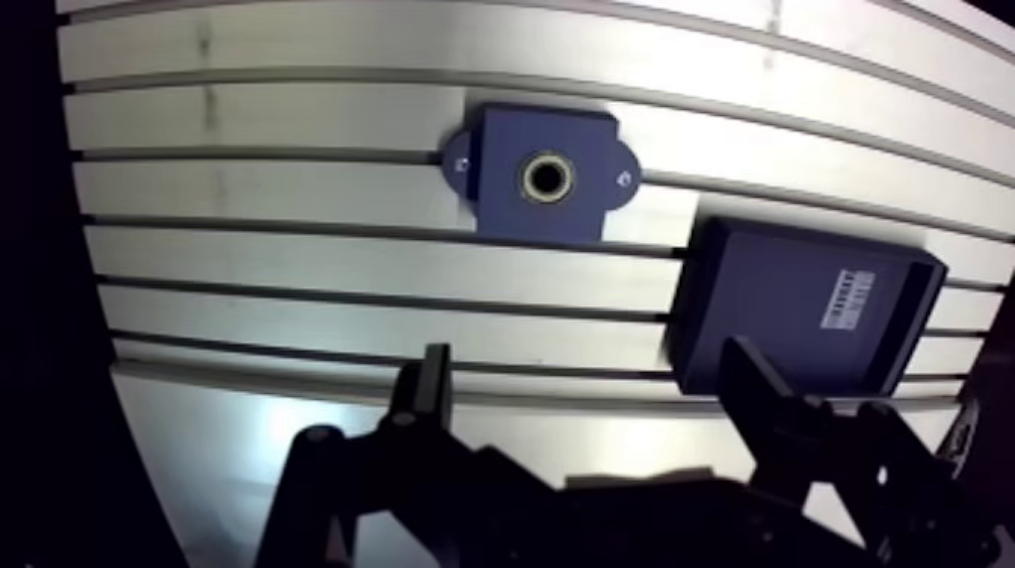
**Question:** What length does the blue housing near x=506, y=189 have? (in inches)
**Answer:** 4.7 in.

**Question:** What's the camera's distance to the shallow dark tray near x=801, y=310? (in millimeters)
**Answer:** 385 mm.

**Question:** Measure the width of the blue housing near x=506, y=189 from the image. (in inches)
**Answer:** 3.0 in.

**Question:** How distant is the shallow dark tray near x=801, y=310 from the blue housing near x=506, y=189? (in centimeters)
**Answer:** 24.1 cm.

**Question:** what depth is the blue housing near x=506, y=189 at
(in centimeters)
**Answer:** 32.5 cm.

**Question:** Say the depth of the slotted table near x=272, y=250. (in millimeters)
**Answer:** 370 mm.

